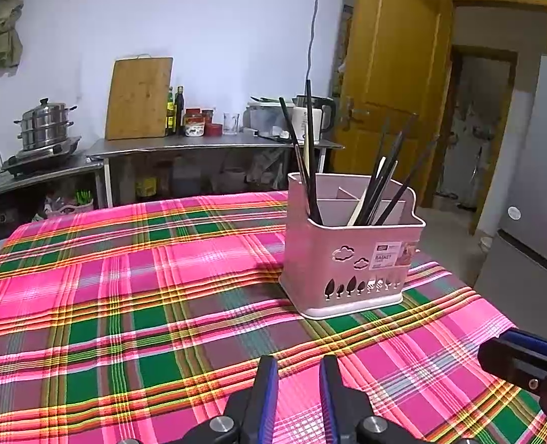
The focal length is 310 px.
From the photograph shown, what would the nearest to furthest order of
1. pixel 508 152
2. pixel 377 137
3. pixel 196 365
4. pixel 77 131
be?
pixel 196 365 < pixel 77 131 < pixel 377 137 < pixel 508 152

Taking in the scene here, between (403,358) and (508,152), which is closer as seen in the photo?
(403,358)

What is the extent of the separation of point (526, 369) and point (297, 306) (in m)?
0.269

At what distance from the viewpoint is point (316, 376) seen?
0.252 m

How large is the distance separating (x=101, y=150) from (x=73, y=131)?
43.4 centimetres

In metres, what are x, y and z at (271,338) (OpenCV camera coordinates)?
(-0.003, 0.116, 0.295)

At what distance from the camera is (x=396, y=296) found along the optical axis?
36.8cm

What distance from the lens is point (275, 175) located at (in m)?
1.809

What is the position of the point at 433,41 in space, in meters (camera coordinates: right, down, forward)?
(0.974, -1.247, 1.587)

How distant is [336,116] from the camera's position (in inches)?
61.83

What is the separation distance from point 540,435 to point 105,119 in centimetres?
189.1

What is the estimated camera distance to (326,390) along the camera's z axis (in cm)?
8.8

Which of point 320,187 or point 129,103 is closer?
point 320,187

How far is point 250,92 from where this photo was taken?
170.0 cm

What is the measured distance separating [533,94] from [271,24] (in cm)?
233.3

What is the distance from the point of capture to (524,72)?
195.4cm

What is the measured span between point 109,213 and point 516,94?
3.227 m

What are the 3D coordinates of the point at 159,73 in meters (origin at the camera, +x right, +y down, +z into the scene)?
(-0.596, -0.798, 1.416)

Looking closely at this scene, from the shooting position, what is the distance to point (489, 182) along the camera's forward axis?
2530 mm

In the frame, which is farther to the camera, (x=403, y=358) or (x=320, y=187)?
(x=320, y=187)

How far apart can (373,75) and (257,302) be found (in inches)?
63.71

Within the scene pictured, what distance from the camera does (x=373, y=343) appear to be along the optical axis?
11.65 inches

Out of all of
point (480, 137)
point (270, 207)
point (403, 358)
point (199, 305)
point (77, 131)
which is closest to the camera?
point (403, 358)
